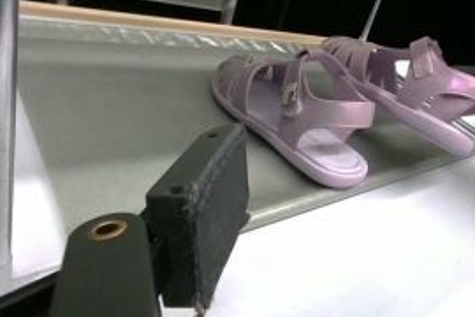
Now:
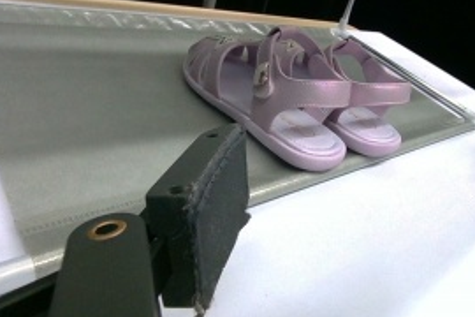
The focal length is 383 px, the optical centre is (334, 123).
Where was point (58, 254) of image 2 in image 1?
hidden
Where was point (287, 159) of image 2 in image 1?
[312, 175]
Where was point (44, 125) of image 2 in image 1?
[88, 138]
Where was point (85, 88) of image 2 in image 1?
[123, 103]
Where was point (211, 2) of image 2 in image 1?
[229, 16]
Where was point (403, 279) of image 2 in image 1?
[424, 296]
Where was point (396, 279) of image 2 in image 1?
[417, 296]
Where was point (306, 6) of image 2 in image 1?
[322, 22]
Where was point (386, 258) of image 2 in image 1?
[406, 274]
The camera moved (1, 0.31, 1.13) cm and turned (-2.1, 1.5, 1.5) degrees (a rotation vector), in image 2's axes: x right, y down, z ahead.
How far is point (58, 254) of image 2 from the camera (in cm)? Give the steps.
Same point in image 1: hidden, so can't triangulate
Depth: about 15.6 cm
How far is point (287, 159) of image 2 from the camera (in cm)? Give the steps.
Same point in image 1: (312, 175)
Lens distortion: small
Without the rotation = (312, 175) rotated by (2.1, -1.5, -1.5) degrees = (303, 162)
Shift in x = 303 - 287 = 16 px
Pixels from centre = 303 - 334 = -31 px
Depth = (focal length * move right - pixels from centre * move ahead) / shift = (383 * 1 - (-31) * 1.13) / 16 = (383 - (-35.03)) / 16 = 418.03 / 16 = 26.1 cm
